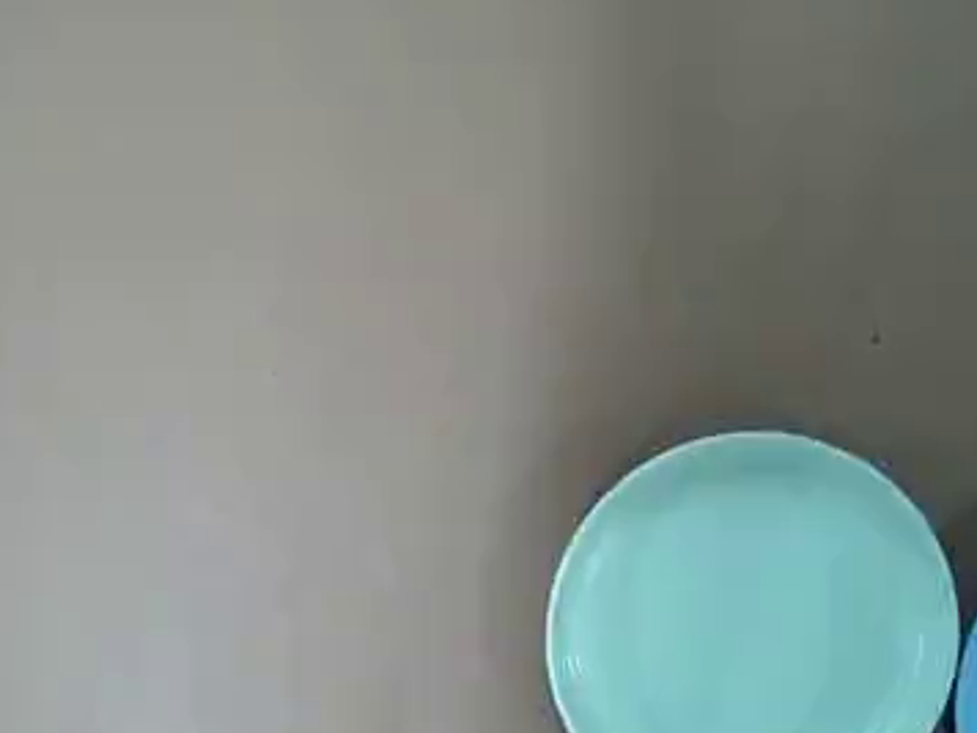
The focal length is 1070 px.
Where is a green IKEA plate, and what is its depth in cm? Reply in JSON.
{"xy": [753, 602], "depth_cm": 53.2}
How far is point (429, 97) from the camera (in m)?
0.528
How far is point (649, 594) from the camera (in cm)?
53.2
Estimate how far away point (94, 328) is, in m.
0.537
